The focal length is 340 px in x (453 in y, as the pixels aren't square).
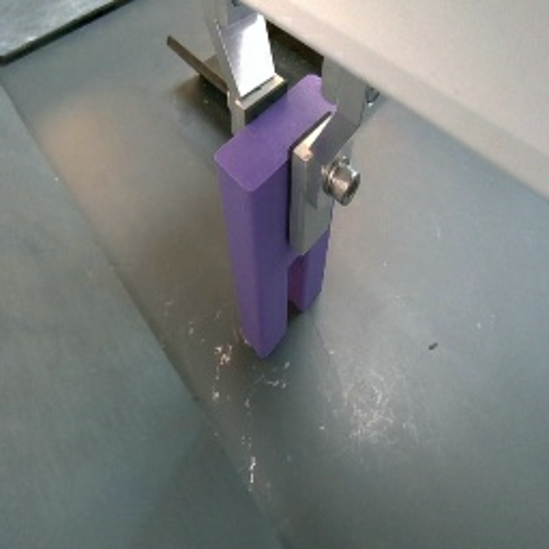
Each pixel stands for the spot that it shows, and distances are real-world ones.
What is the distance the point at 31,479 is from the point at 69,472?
11mm

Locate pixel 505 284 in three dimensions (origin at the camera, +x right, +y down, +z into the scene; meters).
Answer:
(0.146, 0.004, 0.204)

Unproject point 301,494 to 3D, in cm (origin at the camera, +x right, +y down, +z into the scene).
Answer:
(1.6, 7.9, 15.9)

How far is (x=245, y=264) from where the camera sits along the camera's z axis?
0.473 ft

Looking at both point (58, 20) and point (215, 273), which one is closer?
point (215, 273)

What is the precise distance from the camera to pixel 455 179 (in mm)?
244

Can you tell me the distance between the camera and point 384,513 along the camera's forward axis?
0.505ft

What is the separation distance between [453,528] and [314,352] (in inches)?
3.47

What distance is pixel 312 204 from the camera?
13.0 cm

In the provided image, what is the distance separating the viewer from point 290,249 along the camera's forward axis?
154 millimetres

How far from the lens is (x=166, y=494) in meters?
0.129

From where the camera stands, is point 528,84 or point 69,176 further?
point 69,176

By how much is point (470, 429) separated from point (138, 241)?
21.6cm

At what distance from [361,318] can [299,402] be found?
0.177 ft

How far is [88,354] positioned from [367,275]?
15.9 centimetres

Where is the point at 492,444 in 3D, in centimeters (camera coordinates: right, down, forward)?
(11.1, 6.4, 16.5)

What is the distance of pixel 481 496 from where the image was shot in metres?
0.155

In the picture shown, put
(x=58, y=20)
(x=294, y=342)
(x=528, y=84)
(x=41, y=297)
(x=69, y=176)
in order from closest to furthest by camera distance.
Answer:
(x=528, y=84), (x=41, y=297), (x=294, y=342), (x=69, y=176), (x=58, y=20)

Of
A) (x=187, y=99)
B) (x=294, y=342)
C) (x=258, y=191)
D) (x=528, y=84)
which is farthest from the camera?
(x=187, y=99)

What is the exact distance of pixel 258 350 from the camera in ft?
0.600

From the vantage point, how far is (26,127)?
0.960ft

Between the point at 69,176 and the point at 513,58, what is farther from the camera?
the point at 69,176

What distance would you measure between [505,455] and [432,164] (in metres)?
0.158
